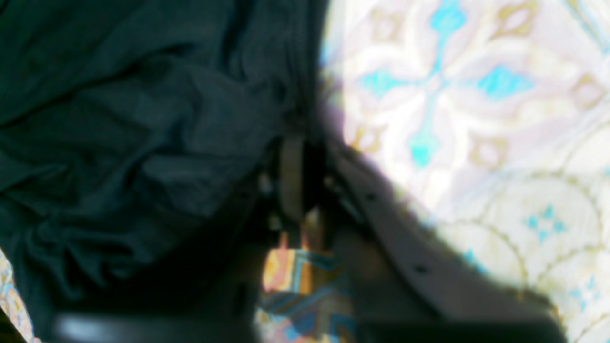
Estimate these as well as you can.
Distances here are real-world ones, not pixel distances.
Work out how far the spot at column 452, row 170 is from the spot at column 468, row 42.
4.7 cm

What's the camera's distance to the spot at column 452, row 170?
9.7 cm

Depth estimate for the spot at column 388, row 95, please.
10.5 cm

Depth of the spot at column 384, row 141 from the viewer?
10.6 cm

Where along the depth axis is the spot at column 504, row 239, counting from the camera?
9.1 cm

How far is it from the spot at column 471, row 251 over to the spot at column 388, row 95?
6.6 cm

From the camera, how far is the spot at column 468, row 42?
9.3 cm

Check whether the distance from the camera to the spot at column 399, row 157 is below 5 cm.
No

